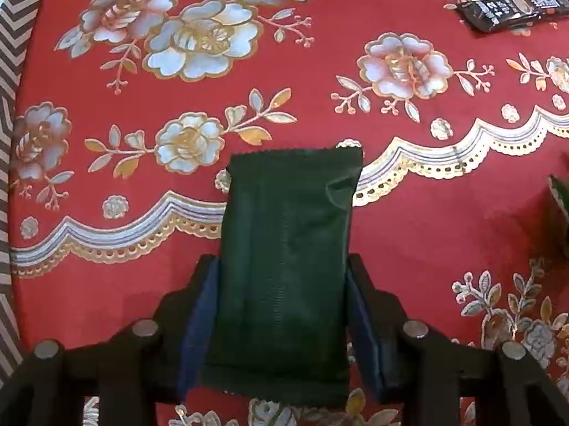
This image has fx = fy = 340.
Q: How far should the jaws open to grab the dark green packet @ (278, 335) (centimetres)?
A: Roughly 4.2 centimetres
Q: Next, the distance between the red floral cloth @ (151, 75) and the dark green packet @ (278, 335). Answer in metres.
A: Roughly 0.130 metres
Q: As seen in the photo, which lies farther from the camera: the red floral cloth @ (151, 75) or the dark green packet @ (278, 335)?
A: The red floral cloth
